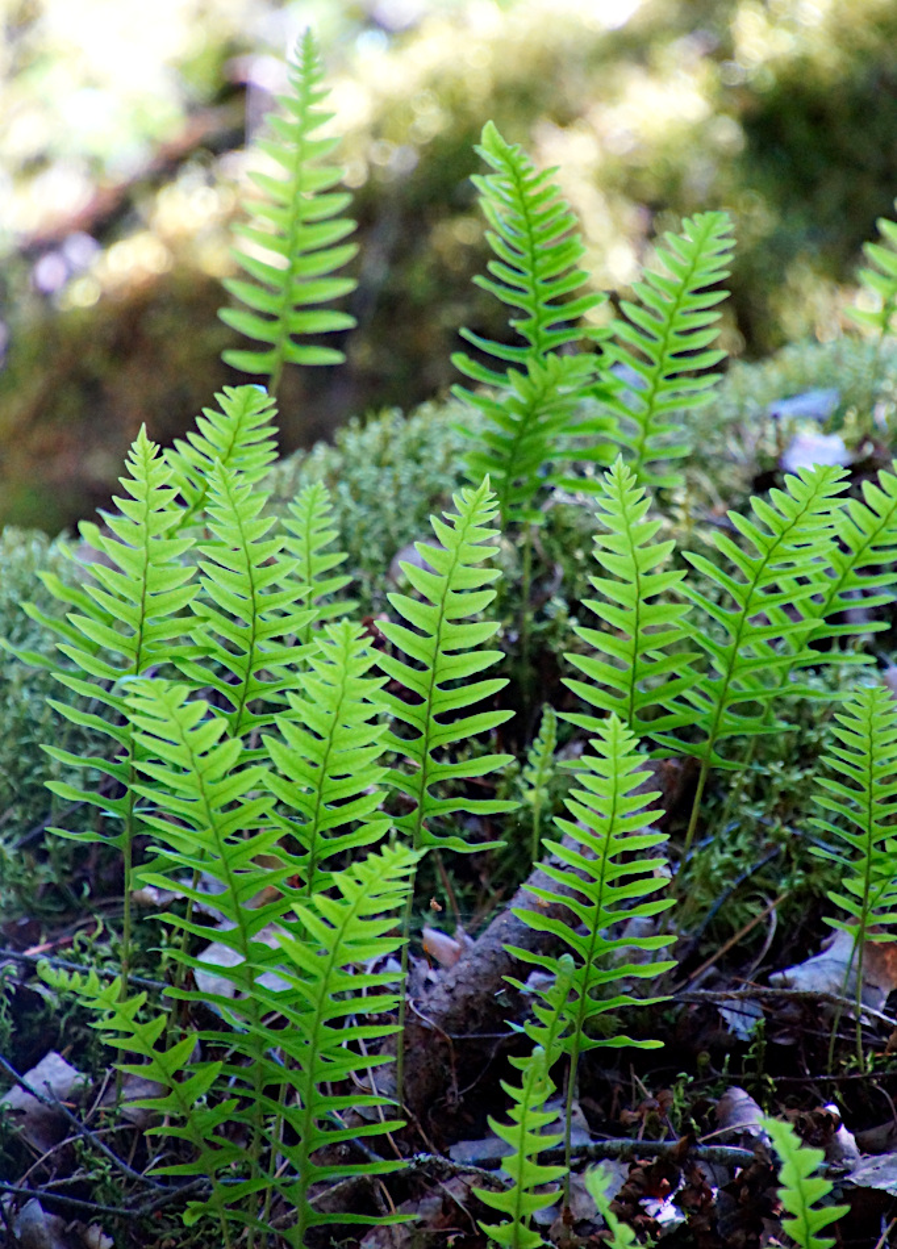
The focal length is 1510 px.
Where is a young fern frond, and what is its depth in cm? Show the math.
Pixel: (121, 638)
Edges: (125, 973), (145, 433)
Size in the image = sqrt((145 - 125)**2 + (973 - 433)**2) = 540 px
Actual size ~ 20.1 cm
Distance = focal length * actual size / size in the image = 1510 * 20.1 / 540 = 56.2 cm
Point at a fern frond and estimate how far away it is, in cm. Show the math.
Pixel: (600, 897)
Edges: (568, 1161), (616, 715)
Size in the image = sqrt((616 - 568)**2 + (1161 - 715)**2) = 449 px
Actual size ~ 15.9 cm
Distance = focal length * actual size / size in the image = 1510 * 15.9 / 449 = 53.5 cm
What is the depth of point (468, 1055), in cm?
62.2
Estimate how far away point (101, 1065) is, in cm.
66.3
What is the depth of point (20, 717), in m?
0.769
